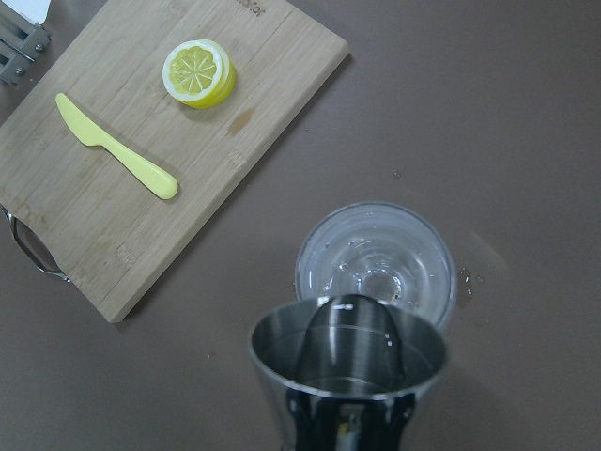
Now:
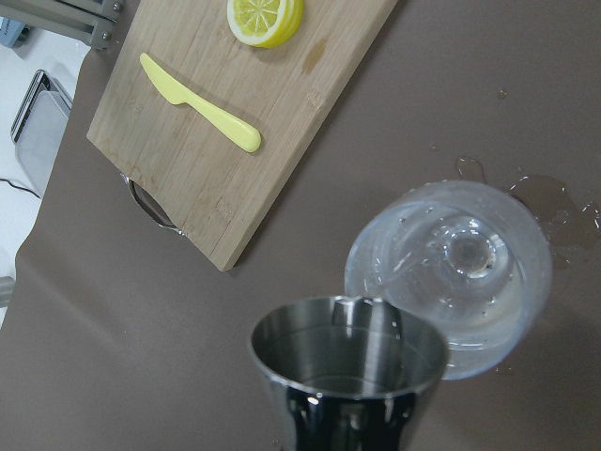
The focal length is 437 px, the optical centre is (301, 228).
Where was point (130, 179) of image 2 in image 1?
[14, 216]
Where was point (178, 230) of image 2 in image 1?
[64, 276]
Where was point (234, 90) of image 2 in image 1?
[156, 140]
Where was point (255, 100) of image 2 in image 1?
[177, 152]
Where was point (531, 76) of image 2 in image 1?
[418, 164]
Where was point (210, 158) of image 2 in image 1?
[118, 202]
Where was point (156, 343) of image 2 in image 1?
[4, 412]
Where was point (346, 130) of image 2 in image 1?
[261, 190]
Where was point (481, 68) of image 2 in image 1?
[380, 153]
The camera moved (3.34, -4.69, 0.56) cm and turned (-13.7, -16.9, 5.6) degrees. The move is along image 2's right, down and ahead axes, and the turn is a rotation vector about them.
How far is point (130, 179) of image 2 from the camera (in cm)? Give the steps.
Same point in image 1: (14, 216)
Lens distortion: small
Corrected for the turn = (14, 216) rotated by (13.7, 16.9, -5.6) degrees = (163, 137)
Parallax in y = 137 − 179 = -42 px
Pixels from centre = 137 − 228 = -91 px
Depth = (focal length × move down − pixels from centre × move ahead) ÷ parallax = (437 × (-4.69) − (-91) × 0.56) ÷ (-42) = (-2049.53 − (-50.96)) ÷ (-42) = -1998.57 ÷ (-42) = 47.6 cm
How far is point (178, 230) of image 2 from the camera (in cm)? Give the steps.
Same point in image 1: (64, 276)
Lens distortion: small
Corrected for the turn = (64, 276) rotated by (13.7, 16.9, -5.6) degrees = (212, 186)
Parallax in y = 186 − 230 = -44 px
Pixels from centre = 186 − 228 = -42 px
Depth = (focal length × move down − pixels from centre × move ahead) ÷ parallax = (437 × (-4.69) − (-42) × 0.56) ÷ (-44) = (-2049.53 − (-23.52)) ÷ (-44) = -2026.01 ÷ (-44) = 46.0 cm
